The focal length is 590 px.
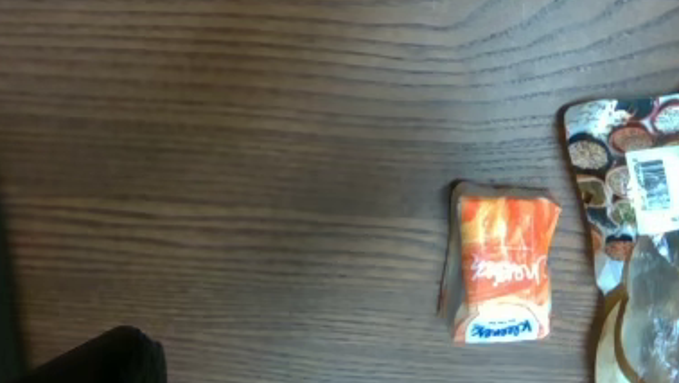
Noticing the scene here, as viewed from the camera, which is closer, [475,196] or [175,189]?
[475,196]

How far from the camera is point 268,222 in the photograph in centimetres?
30.9

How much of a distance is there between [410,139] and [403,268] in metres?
0.068

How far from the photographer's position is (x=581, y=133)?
0.267 metres

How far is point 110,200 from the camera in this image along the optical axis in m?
0.315

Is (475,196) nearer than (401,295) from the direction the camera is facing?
Yes

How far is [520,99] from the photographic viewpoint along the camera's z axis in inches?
11.12

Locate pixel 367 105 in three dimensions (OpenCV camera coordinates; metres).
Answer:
(0.015, -0.043, 0.291)

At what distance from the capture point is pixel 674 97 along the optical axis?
10.09 inches

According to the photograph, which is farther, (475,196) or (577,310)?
(577,310)

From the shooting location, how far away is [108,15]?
0.296m

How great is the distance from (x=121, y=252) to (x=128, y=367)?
0.237 metres

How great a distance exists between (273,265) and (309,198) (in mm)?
40

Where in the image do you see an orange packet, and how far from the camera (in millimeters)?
[505, 267], 268 millimeters

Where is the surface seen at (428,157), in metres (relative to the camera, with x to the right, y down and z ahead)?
(0.046, -0.017, 0.293)

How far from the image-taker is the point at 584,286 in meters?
0.298

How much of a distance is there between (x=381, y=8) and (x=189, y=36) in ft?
0.309

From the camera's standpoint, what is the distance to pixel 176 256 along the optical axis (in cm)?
31.7
